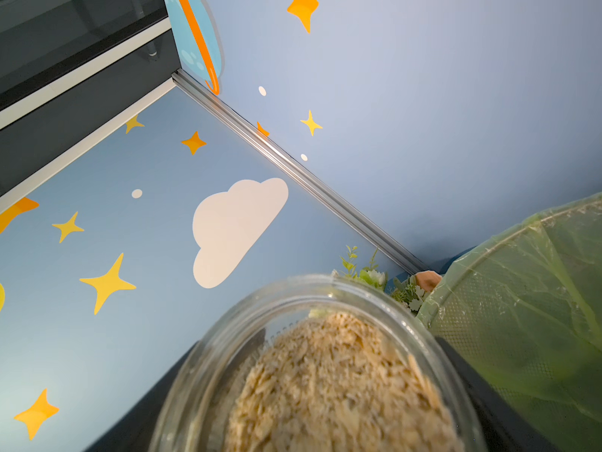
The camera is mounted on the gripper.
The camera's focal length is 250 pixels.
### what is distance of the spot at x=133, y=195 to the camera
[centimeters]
59.3 centimeters

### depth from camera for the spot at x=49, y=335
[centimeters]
49.8 centimeters

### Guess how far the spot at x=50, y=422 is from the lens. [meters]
0.472 meters

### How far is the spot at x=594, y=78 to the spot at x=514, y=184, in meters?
0.166 meters

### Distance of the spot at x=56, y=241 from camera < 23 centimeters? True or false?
false

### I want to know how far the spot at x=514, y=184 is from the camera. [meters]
0.387 meters

